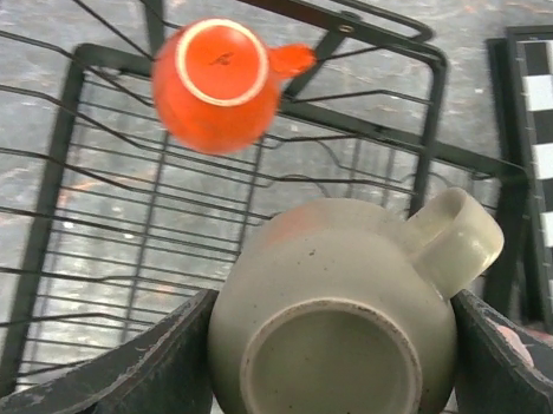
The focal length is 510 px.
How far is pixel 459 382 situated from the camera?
0.392 ft

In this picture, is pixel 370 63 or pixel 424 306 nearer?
pixel 424 306

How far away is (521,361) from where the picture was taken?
8.3cm

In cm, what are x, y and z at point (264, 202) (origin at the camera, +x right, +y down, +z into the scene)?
(-1.0, -0.4, 46.5)

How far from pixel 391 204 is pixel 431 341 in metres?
0.385

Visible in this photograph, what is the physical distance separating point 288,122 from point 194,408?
0.377 m

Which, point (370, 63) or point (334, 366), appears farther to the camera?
point (370, 63)

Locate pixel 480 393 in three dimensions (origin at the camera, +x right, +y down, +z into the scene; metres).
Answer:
(0.043, 0.040, 0.102)

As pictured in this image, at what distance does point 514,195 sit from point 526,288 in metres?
0.109

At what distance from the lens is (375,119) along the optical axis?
508mm

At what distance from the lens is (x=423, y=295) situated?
111 mm

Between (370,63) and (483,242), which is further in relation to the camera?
(370,63)

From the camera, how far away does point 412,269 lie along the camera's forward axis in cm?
11.4

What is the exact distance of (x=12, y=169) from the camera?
449 millimetres

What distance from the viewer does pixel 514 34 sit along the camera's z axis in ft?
1.640

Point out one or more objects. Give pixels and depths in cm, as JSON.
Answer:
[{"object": "orange cup", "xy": [216, 79], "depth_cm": 22.8}, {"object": "grey-beige mug", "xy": [334, 350], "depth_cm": 10.8}]

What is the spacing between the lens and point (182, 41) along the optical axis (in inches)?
8.93

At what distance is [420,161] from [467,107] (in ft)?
1.029
